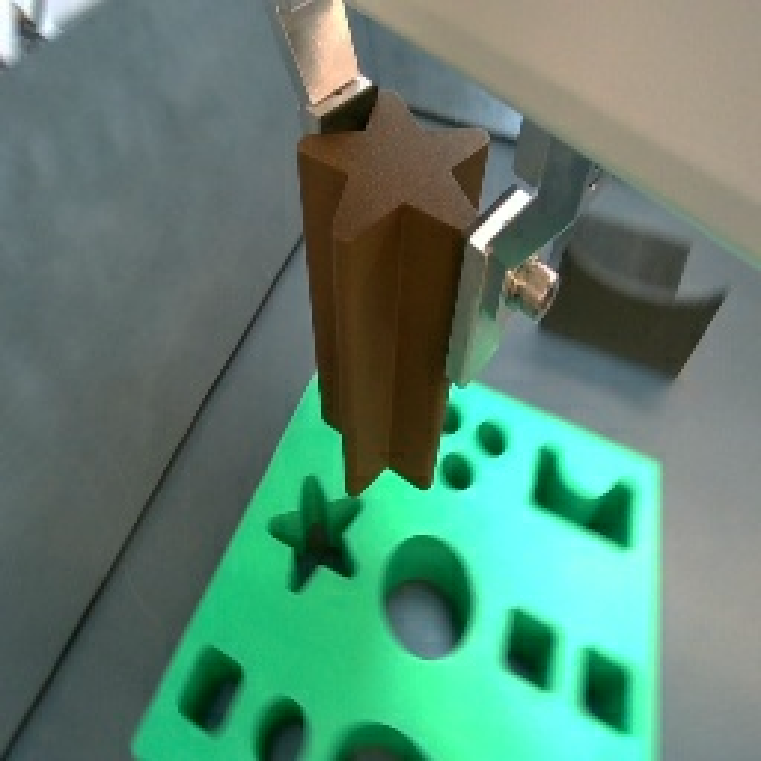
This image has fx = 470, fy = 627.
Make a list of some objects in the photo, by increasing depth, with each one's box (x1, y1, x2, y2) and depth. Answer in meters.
green shape sorter board: [134, 380, 660, 761], 0.252 m
dark gray curved block: [541, 217, 725, 378], 0.375 m

